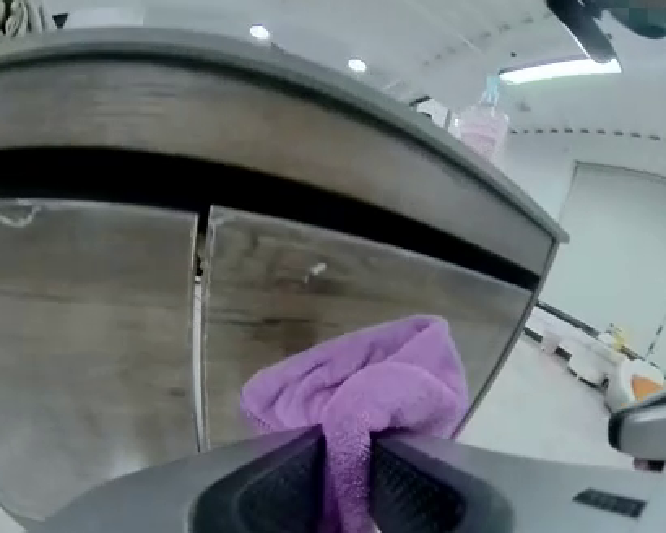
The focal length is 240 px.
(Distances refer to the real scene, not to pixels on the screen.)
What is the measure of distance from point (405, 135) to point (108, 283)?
20.7 cm

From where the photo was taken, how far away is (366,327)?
0.19m

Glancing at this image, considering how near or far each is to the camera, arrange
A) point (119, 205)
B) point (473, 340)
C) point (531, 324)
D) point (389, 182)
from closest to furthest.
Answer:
point (119, 205) < point (389, 182) < point (473, 340) < point (531, 324)

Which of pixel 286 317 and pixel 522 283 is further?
pixel 522 283

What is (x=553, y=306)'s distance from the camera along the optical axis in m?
2.70

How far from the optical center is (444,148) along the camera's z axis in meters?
0.16

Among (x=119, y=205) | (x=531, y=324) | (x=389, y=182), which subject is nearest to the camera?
(x=119, y=205)

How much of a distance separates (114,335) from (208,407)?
90 millimetres

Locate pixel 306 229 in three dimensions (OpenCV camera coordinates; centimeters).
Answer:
(-1.7, -2.3, 15.4)

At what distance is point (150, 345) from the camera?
5.32 inches

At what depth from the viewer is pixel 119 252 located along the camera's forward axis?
4.57 inches

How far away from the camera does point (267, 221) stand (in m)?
0.14

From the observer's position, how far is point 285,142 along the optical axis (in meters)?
0.13

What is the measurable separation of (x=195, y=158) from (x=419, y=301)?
19.2cm

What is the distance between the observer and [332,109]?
0.441 ft

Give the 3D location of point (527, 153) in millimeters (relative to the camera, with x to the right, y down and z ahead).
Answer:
(2993, -1879, 3159)

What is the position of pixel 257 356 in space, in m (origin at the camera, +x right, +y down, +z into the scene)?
(-0.056, 0.065, 0.166)

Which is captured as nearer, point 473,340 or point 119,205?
point 119,205

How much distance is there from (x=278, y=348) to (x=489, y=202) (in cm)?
21.6

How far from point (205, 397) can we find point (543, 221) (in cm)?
37.7

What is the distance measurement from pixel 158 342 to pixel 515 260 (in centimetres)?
33.7

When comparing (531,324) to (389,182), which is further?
(531,324)

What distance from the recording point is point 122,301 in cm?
12.2
